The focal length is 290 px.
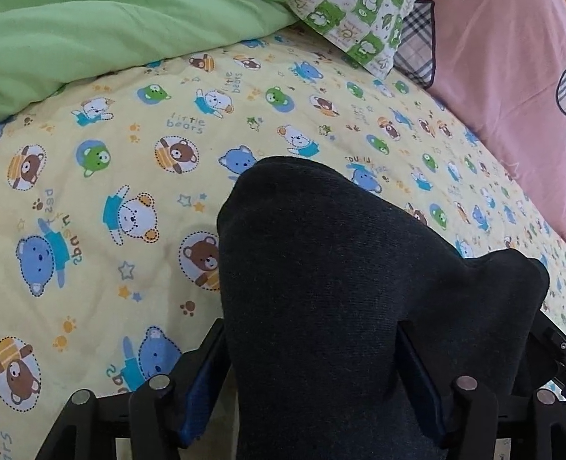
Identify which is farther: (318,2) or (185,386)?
(318,2)

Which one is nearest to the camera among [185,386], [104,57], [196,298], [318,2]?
[185,386]

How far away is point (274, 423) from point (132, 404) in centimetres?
4.4

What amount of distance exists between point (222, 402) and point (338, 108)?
283mm

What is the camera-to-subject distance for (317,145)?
243 millimetres

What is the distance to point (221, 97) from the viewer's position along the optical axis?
9.02 inches

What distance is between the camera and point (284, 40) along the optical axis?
334mm

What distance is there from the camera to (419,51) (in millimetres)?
362

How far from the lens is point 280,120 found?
9.44 inches

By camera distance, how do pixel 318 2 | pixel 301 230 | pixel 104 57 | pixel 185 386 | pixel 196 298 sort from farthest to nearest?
pixel 318 2 > pixel 104 57 > pixel 196 298 > pixel 301 230 > pixel 185 386

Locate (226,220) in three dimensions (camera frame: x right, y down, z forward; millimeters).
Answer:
(-24, -4, 121)

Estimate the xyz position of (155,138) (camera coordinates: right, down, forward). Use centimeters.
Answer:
(-8.8, -6.3, 18.0)

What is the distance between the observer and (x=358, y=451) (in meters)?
0.07

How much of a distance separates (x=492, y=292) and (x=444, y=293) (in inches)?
1.78

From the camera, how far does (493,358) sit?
0.12 metres

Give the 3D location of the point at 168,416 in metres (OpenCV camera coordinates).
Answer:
(-0.032, 0.049, 0.062)

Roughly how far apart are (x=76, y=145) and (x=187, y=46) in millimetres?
155

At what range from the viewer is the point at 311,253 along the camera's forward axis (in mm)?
100

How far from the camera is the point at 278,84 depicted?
0.27 m

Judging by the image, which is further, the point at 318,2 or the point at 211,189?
the point at 318,2

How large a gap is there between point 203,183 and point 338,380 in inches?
5.55

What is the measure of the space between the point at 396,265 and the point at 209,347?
7.8cm

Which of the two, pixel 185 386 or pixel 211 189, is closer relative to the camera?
pixel 185 386
